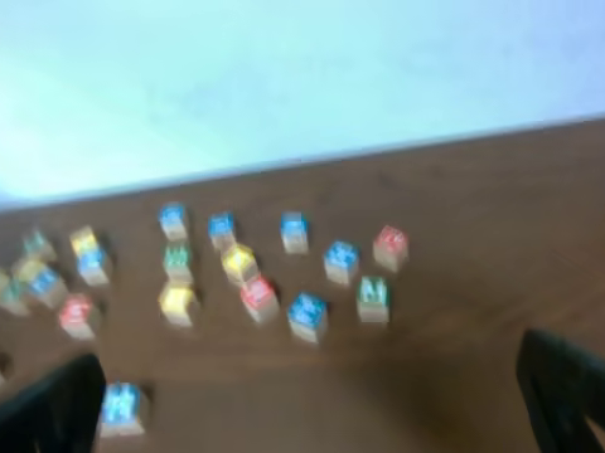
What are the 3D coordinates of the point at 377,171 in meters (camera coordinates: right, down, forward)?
(0.114, -0.083, 0.622)

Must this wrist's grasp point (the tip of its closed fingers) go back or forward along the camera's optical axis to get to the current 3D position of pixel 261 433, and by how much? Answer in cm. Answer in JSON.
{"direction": "forward", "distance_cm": 27.6}

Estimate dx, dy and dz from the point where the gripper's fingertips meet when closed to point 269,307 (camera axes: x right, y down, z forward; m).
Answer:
(-0.035, 0.055, 0.356)

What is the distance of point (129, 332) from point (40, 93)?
1.182 ft

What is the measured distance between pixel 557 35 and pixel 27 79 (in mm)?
720

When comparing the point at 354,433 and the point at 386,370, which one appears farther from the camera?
the point at 386,370

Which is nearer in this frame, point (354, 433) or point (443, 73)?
point (354, 433)

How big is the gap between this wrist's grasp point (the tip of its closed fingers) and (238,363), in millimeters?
352

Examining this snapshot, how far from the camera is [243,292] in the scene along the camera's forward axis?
0.45 m

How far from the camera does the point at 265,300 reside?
0.44 metres

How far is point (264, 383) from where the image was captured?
1.330ft

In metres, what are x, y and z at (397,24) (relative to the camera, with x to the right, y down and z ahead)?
(0.123, -0.261, 0.525)

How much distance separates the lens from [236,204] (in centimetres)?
60.9

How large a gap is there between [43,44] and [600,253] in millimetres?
723

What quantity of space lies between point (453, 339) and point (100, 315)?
40.1 centimetres

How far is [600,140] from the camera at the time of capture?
0.61 meters

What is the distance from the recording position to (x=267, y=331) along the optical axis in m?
0.45

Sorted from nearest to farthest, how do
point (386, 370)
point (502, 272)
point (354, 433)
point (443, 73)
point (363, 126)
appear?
point (354, 433), point (386, 370), point (502, 272), point (443, 73), point (363, 126)

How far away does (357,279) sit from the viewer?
48.1 centimetres

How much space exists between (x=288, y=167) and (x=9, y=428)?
607 mm

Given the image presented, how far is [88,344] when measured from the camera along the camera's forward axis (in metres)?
0.47

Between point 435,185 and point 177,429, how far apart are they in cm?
44.3

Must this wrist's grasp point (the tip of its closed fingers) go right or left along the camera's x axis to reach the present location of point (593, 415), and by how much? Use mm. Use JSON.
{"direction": "right", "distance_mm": 52}

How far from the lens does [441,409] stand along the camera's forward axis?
1.201 feet

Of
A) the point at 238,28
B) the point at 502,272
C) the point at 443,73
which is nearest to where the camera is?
the point at 502,272

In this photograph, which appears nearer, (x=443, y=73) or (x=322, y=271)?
(x=322, y=271)

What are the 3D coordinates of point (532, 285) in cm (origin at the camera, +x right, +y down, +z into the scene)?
(25.0, 6.4, 44.6)
